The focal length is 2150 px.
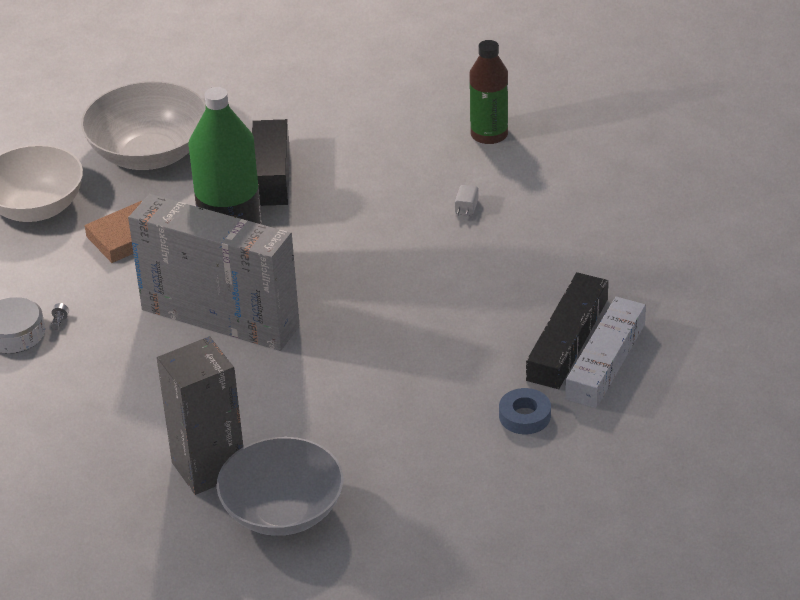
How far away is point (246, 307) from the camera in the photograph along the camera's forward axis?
2884mm

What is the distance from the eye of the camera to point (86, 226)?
3093 millimetres

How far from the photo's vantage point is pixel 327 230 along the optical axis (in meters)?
3.104

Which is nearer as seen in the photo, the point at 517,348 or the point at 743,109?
the point at 517,348

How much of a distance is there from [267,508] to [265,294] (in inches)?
12.48

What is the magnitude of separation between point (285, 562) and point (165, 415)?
0.809 ft

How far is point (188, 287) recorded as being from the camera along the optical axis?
2911 millimetres

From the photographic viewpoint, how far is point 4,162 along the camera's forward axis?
3.186 metres

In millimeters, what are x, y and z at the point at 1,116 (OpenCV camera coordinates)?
(-621, -286, 3347)

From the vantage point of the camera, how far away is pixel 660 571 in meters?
2.586

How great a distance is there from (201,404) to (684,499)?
61.1 centimetres

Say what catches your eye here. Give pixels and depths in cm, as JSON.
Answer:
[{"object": "bolt", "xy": [59, 315], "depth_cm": 295.6}, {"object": "bowl", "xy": [37, 182], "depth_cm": 320.0}]

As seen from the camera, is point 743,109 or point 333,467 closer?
point 333,467

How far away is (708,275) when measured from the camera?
9.841 feet

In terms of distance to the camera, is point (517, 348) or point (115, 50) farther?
point (115, 50)

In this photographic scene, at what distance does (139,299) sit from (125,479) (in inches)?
13.88

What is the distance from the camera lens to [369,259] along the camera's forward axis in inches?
120.13

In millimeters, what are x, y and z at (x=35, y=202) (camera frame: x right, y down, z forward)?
(-538, -144, 3171)
